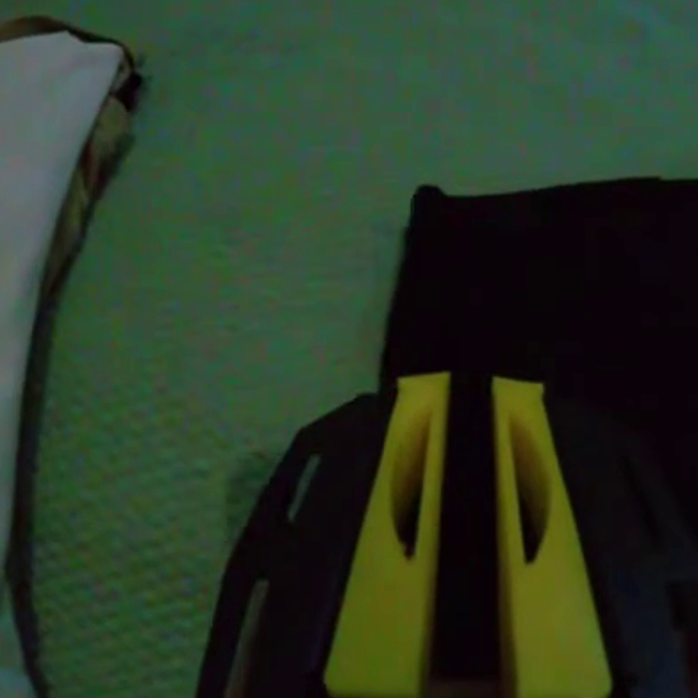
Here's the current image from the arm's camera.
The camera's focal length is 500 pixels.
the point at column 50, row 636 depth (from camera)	23.1 centimetres
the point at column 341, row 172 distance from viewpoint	35.6 centimetres
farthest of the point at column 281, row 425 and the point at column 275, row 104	the point at column 275, row 104
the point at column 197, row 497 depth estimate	26.1 centimetres
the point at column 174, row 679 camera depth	22.3 centimetres
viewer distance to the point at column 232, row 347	29.6 centimetres
